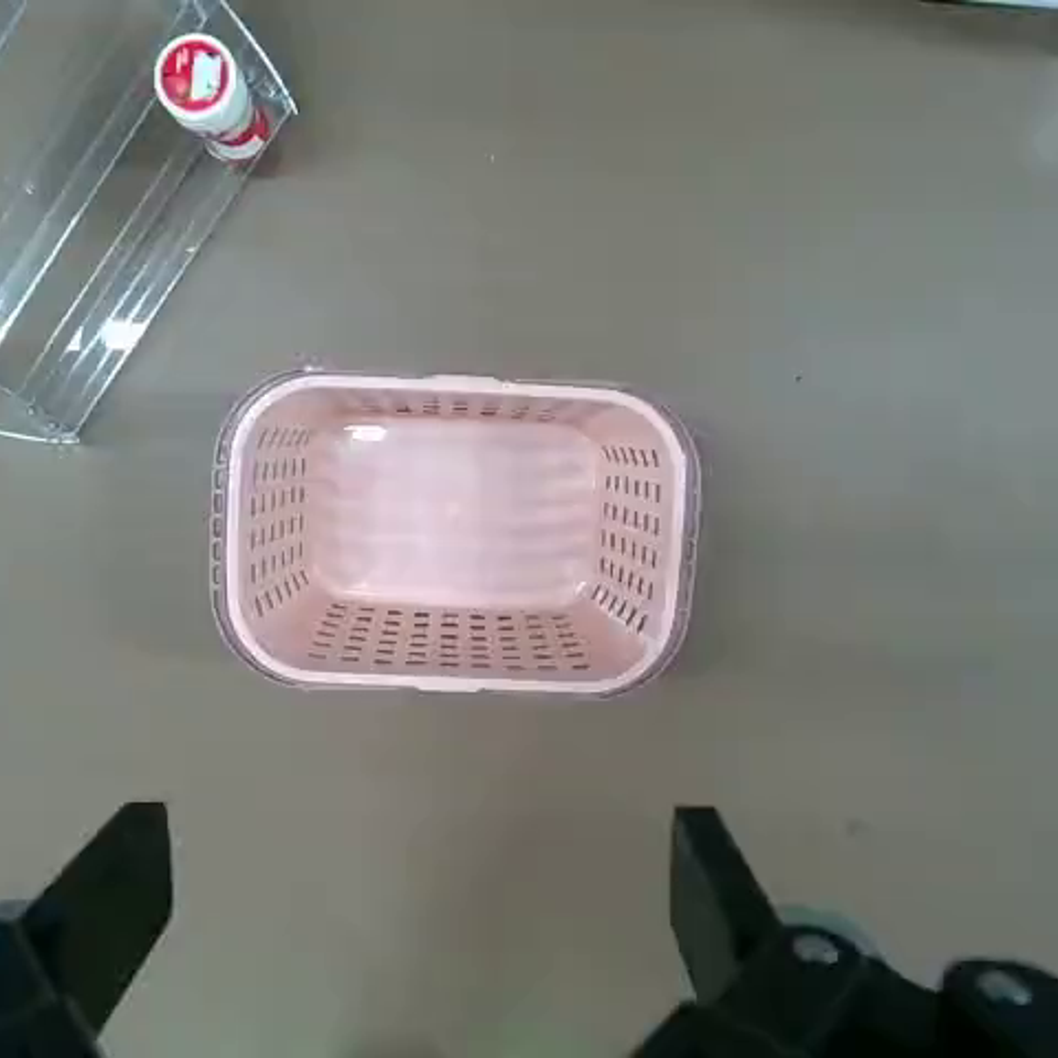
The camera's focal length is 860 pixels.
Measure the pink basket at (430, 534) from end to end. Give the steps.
Real size ≈ 30.0 cm
Edge pixels: (212, 527), (695, 540)
Apparent size = √((695 − 212)² + (540 − 527)²) = 483 px
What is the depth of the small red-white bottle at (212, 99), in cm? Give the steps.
Real size ≈ 5.2 cm
Edge pixels: (176, 119), (246, 81)
Apparent size = √((246 − 176)² + (119 − 81)²) = 80 px
Depth = focal length × real size / apparent size = 860 × 5.2 / 80 = 55.9 cm
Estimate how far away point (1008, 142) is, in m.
0.679
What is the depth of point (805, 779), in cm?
74.1
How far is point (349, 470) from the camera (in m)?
0.692
